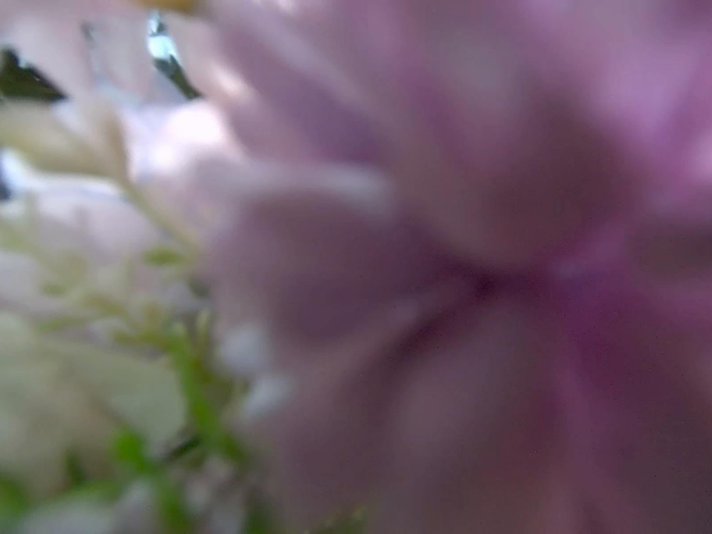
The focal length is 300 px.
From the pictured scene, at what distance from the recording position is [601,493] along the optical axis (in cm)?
5.1

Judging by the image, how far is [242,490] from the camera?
65 mm

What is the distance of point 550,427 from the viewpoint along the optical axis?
0.179ft

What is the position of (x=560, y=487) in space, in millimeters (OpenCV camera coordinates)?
(39, 39, 53)

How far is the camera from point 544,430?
0.054 meters

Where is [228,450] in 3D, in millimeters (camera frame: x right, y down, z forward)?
(-27, 37, 67)

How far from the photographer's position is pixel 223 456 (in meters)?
0.067

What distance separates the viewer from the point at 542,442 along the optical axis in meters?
0.054

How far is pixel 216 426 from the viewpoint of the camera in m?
0.069

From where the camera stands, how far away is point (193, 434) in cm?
6.9

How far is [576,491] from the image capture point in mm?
52

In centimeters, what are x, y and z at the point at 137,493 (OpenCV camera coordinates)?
(-4.4, 4.3, 6.5)
